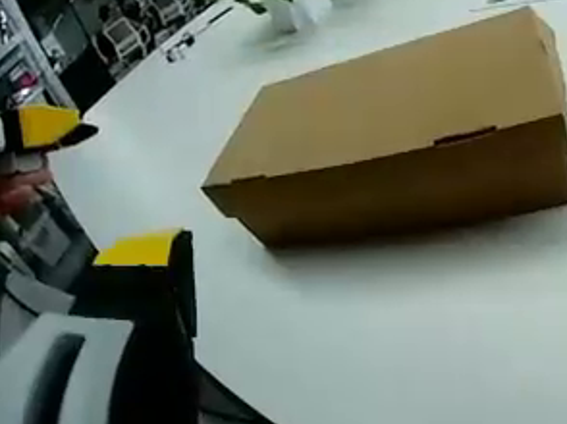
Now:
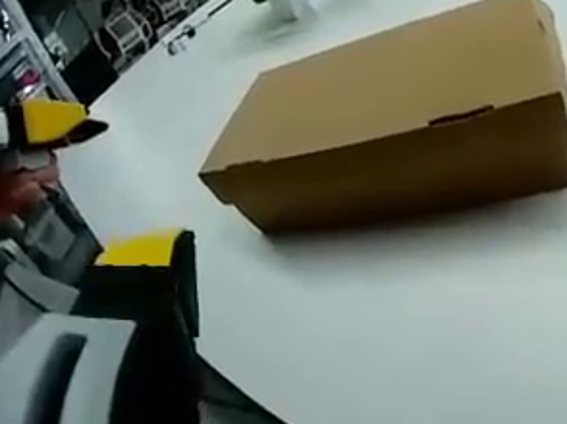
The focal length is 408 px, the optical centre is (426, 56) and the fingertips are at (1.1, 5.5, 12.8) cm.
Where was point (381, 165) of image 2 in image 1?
[385, 183]
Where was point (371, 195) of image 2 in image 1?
[374, 211]
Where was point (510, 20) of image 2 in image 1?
[512, 40]
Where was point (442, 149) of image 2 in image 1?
[445, 167]
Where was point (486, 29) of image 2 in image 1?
[489, 49]
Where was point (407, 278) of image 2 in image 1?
[409, 292]
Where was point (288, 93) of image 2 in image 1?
[291, 107]
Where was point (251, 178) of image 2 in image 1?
[254, 192]
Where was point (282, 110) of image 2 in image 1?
[285, 125]
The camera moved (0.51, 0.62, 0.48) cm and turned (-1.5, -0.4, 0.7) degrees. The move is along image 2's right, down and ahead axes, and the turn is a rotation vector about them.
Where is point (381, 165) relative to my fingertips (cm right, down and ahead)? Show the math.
In image 1: (385, 183)
Lens distortion: small
With the camera's turn undone = (385, 183) rotated by (1.5, 0.4, -0.7) degrees = (390, 172)
Disparity in x = 390 - 381 = 9 px, too small to triangulate
Depth by eye ~ 26.8 cm
Right of the camera ~ -3.0 cm
Down from the camera ~ 7.4 cm
Offset = (right, down, depth) - fingertips = (-3.0, 7.4, 26.8) - (1.1, 5.5, 12.8) = (-4.1, 1.9, 14.0) cm
Between the fingers? no
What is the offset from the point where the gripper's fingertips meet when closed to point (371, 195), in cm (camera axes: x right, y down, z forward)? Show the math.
In image 1: (374, 211)
Lens distortion: small
With the camera's turn undone = (374, 211) rotated by (1.5, 0.4, -0.7) degrees = (379, 199)
Disparity in x = 379 - 371 = 8 px, too small to triangulate
Depth by eye ~ 29.1 cm
Right of the camera ~ -4.1 cm
Down from the camera ~ 10.4 cm
Offset = (right, down, depth) - fingertips = (-4.1, 10.4, 29.1) - (1.1, 5.5, 12.8) = (-5.2, 4.9, 16.3) cm
Between the fingers? no
